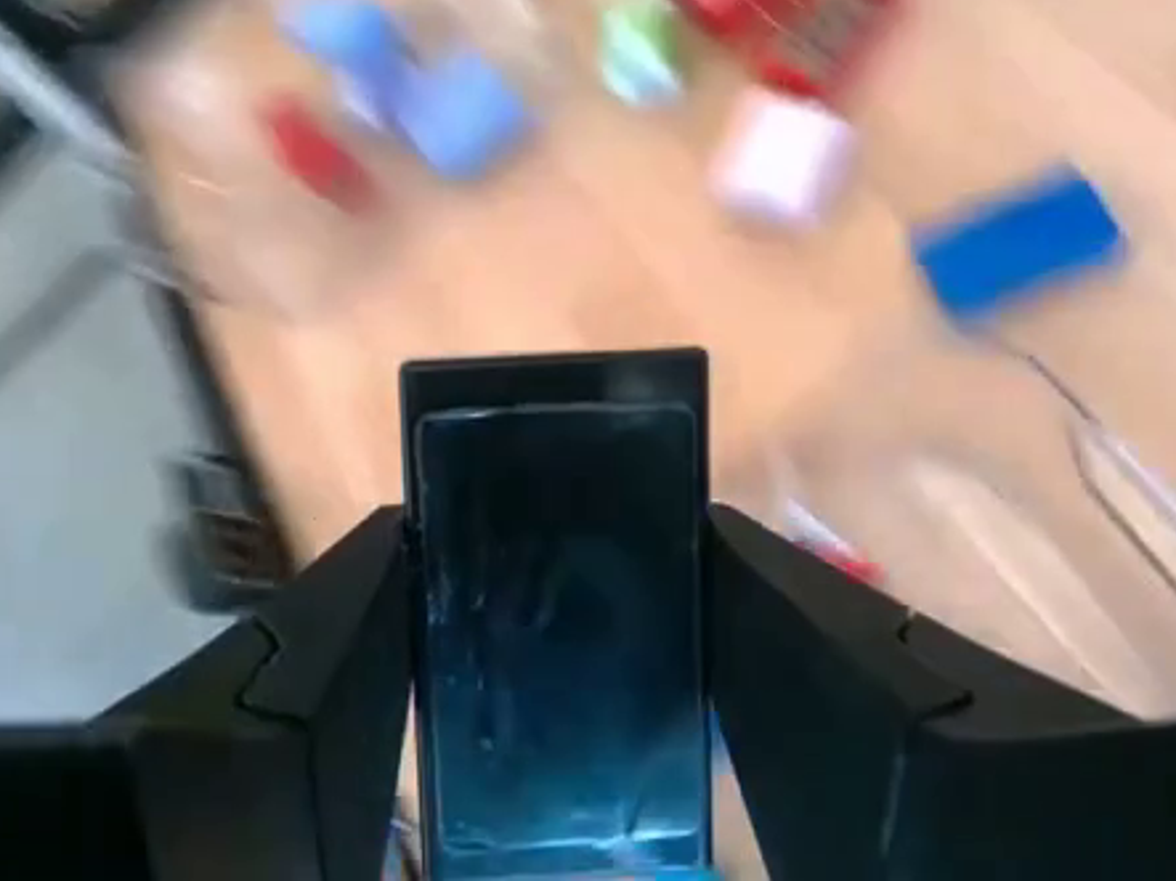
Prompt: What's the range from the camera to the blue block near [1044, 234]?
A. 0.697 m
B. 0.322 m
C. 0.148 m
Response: B. 0.322 m

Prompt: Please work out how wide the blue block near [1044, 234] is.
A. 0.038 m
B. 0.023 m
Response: A. 0.038 m

